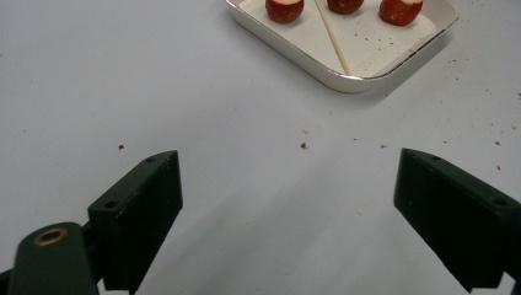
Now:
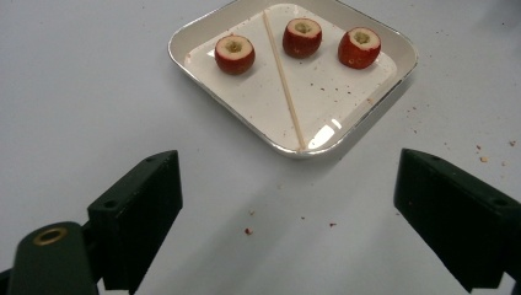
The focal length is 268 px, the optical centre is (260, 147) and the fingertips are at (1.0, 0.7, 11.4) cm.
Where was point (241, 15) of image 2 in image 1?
out of view
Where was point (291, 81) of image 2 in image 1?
[336, 31]
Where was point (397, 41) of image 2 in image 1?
[438, 2]
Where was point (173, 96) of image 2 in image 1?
[226, 37]
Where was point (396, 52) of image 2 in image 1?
[435, 13]
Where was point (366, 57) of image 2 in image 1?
[409, 11]
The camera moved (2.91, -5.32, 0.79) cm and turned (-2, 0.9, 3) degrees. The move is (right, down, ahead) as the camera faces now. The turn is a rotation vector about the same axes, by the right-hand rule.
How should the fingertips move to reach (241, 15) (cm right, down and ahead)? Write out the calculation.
In image 1: out of view, so can't triangulate
Depth by eye ≈ 23.7 cm
Right of the camera = (x - centre x) * depth / focal length = (241 - 260) * 23.7 / 268 = -1.7 cm
Down from the camera = (y - centre y) * depth / focal length = (15 - 147) * 23.7 / 268 = -11.7 cm
Offset = (right, down, depth) - fingertips = (-1.7, -11.7, 23.7) - (1.0, 0.7, 11.4) = (-2.7, -12.4, 12.3) cm
Would the fingertips close on that exact spot? no
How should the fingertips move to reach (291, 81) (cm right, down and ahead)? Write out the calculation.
In image 1: (336, 31)
Lens distortion: small
With the camera's turn undone = (336, 31) rotated by (2, -0.9, -3) degrees = (326, 16)
Parallax in y = 16 - 81 = -65 px
Pixels from centre = 16 - 147 = -131 px
Depth = (focal length * move down - pixels from centre * move ahead) / parallax = (268 * (-5.32) - (-131) * 0.79) / (-65) = (-1425.76 - (-103.49)) / (-65) = -1322.27 / (-65) = 20.3 cm
Right of the camera = (x - centre x) * depth / focal length = (291 - 260) * 20.3 / 268 = 2.3 cm
Down from the camera = (y - centre y) * depth / focal length = (81 - 147) * 20.3 / 268 = -5.0 cm
Offset = (right, down, depth) - fingertips = (2.3, -5.0, 20.3) - (1.0, 0.7, 11.4) = (1.3, -5.7, 8.9) cm
Would the fingertips close on that exact spot? no
